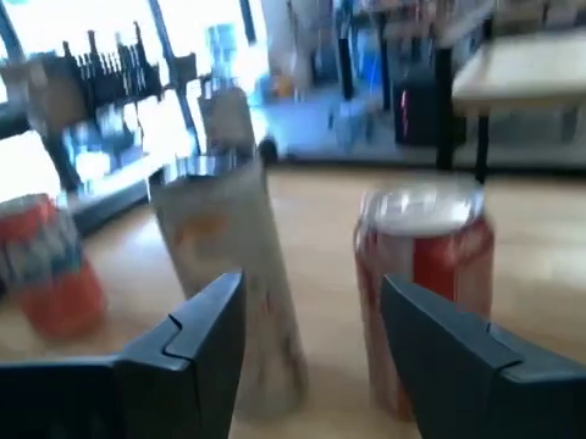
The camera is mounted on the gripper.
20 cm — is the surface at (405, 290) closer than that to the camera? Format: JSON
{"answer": true}

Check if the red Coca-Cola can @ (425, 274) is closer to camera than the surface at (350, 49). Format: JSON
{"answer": true}

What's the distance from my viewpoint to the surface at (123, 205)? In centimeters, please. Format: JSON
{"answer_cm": 57.6}

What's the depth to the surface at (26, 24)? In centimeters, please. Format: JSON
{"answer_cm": 278.7}

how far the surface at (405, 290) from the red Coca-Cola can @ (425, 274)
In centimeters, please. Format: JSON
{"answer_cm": 8.0}

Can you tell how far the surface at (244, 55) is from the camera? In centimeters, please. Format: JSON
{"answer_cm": 496.3}

